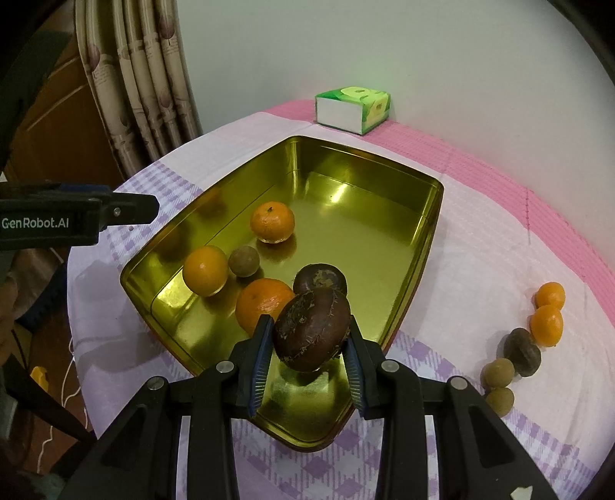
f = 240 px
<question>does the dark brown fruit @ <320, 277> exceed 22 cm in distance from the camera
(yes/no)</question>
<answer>No.</answer>
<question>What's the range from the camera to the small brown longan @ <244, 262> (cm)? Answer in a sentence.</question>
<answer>Looking through the camera, the small brown longan @ <244, 262> is about 17.5 cm away.</answer>
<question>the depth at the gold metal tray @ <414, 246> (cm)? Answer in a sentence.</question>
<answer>From where the picture was taken, the gold metal tray @ <414, 246> is about 20.0 cm away.</answer>
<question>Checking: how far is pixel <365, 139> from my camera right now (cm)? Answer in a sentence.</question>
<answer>The camera sees pixel <365, 139> at a depth of 34.3 cm.</answer>
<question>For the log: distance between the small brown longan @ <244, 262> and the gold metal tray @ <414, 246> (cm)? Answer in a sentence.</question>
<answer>The 3D distance between the small brown longan @ <244, 262> and the gold metal tray @ <414, 246> comes to 14.9 cm.</answer>
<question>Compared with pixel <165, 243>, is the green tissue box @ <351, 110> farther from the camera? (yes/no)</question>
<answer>Yes.</answer>
